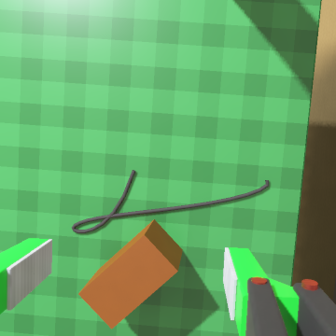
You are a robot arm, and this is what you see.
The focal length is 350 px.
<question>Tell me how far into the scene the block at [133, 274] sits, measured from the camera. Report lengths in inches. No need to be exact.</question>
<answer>Maybe 14 inches.</answer>
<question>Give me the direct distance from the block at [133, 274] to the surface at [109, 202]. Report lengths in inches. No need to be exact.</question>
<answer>About 4 inches.</answer>
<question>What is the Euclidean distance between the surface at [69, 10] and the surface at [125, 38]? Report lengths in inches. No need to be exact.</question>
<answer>About 3 inches, straight-line.</answer>
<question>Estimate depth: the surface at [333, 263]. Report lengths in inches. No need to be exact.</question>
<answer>I'd estimate 44 inches.</answer>
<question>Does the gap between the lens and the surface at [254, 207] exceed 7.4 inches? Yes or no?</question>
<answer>Yes.</answer>
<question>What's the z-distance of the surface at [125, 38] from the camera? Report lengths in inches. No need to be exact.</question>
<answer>Around 15 inches.</answer>
